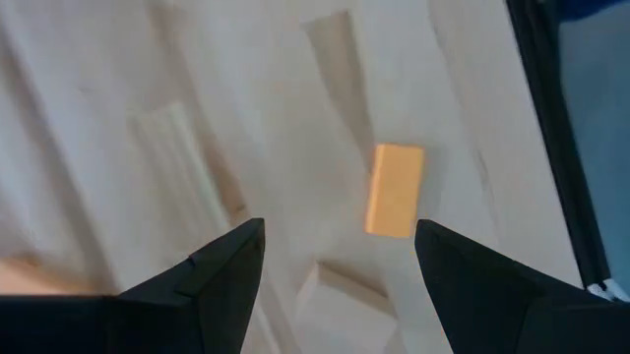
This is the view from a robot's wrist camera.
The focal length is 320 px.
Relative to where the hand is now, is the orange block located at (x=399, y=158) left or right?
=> Right.
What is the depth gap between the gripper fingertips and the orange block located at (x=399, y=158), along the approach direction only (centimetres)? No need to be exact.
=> 10 centimetres.
